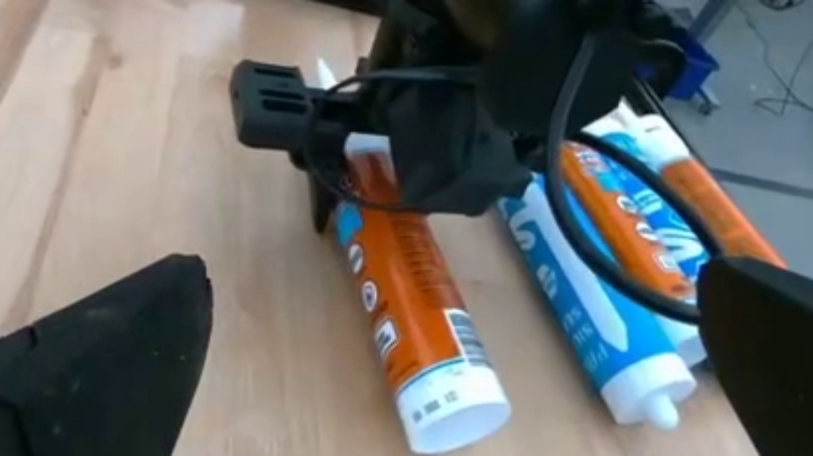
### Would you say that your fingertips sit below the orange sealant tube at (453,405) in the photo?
No.

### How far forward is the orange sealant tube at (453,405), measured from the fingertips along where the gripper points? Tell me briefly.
Around 12.2 centimeters forward.

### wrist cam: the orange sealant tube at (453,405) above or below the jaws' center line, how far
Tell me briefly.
13.5 centimeters down.

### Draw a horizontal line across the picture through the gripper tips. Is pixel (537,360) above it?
No.

